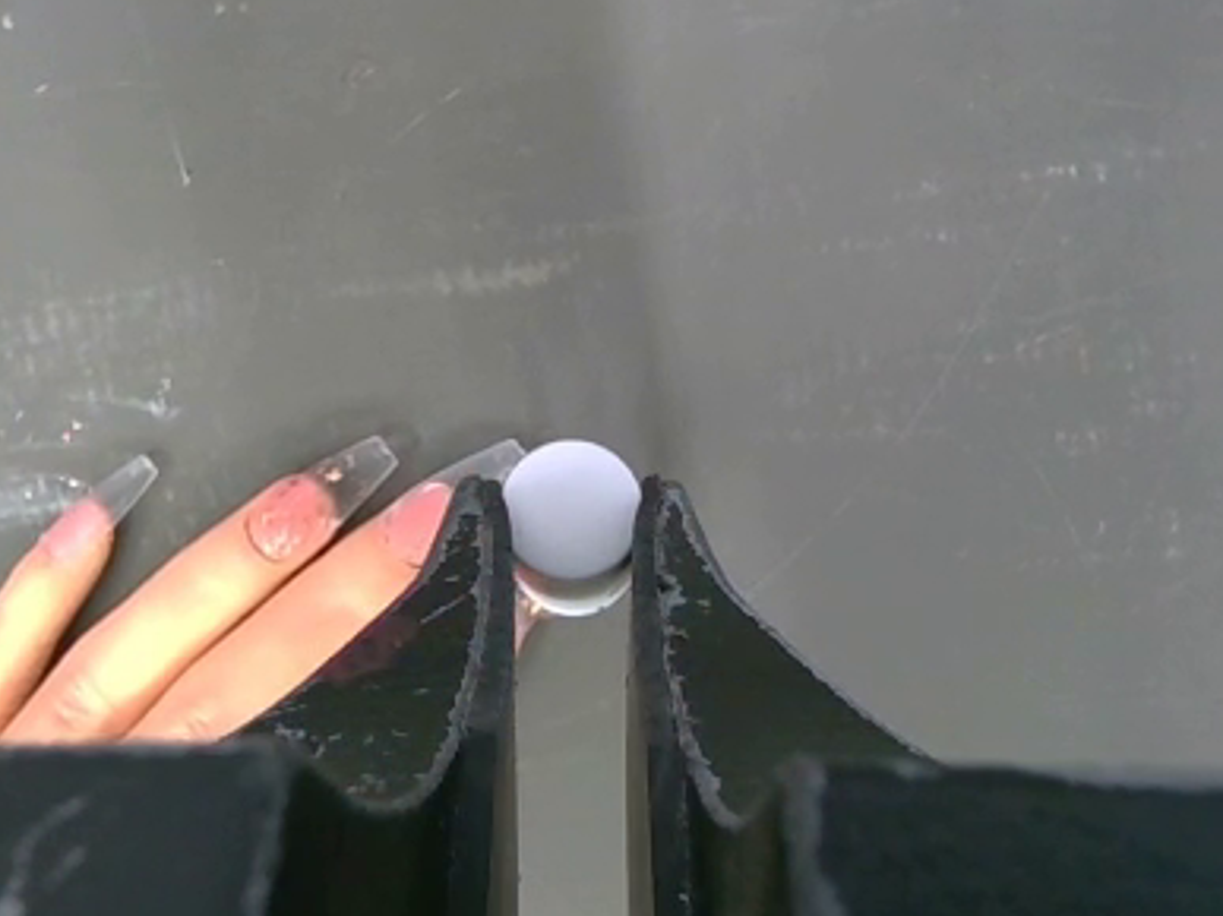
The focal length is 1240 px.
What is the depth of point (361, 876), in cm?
4.4
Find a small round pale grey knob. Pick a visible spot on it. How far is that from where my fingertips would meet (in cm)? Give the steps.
Where the fingertips would meet: at (588, 507), depth: about 14.9 cm
Small round pale grey knob: at (573, 494), depth: about 13.0 cm
Ahead = object depth - fingertip depth = 13.0 - 14.9 = -1.9 cm
Right of the fingertips: about -0.1 cm
Down from the fingertips: about -0.4 cm
Distance = sqrt(ahead^2 + right^2 + down^2) = sqrt((-1.9)^2 + (-0.1)^2 + (-0.4)^2) = 1.9 cm
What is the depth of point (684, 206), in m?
0.17
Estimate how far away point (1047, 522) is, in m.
0.18
